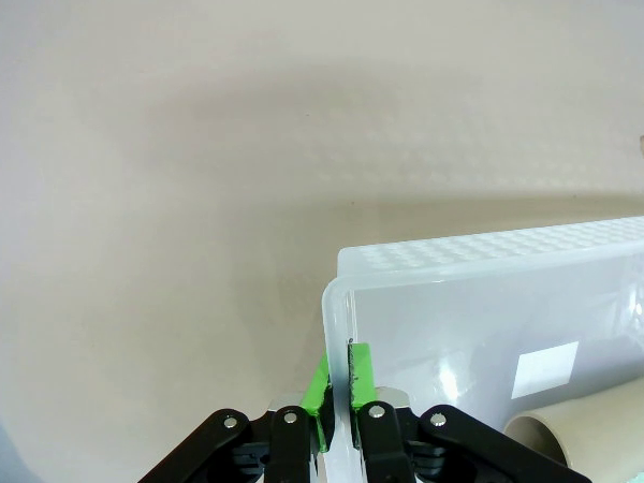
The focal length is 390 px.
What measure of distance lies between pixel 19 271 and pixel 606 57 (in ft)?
1.422

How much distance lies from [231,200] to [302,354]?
0.340 feet

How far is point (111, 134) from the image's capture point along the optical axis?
20.4cm

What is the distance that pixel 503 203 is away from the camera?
0.669 ft

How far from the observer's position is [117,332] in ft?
0.789

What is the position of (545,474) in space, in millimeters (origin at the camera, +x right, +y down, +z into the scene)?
(51, 53, 67)

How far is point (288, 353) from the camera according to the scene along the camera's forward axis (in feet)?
0.774

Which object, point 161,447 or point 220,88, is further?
point 161,447

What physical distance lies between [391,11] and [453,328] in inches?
7.05

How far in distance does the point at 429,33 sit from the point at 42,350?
356 mm

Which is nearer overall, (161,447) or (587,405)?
(587,405)

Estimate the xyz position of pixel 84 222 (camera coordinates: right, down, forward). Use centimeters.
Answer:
(-15.5, -1.3, 22.0)

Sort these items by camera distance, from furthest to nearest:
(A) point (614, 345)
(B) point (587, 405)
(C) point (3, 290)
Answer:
(C) point (3, 290) → (A) point (614, 345) → (B) point (587, 405)

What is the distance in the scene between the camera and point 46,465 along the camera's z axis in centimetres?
30.1

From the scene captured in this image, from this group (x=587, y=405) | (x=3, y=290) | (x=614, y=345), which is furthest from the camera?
(x=3, y=290)

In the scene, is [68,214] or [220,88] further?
[68,214]

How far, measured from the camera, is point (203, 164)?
20.7 centimetres

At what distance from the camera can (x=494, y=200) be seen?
0.668 ft

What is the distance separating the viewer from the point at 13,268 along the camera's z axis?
9.20 inches

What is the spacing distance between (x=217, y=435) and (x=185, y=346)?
0.533 ft

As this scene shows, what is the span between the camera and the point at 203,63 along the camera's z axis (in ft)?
0.630

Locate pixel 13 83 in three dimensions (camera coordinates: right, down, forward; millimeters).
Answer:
(-219, -113, 196)

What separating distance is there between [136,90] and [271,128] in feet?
0.279
